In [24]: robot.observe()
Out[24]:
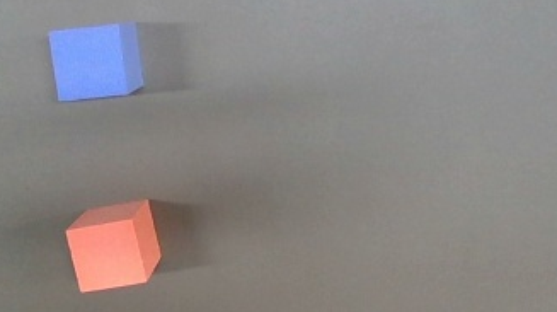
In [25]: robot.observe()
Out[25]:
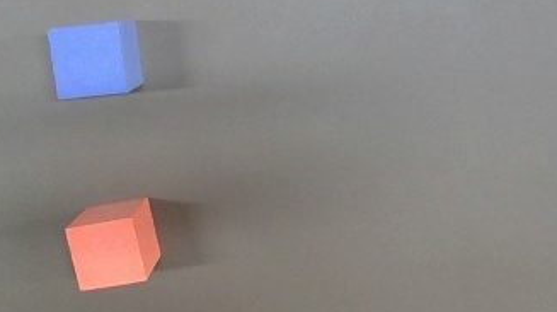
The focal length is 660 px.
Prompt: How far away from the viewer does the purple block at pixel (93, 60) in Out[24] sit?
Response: 21.7 in

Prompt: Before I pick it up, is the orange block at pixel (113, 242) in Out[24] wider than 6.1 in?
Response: No

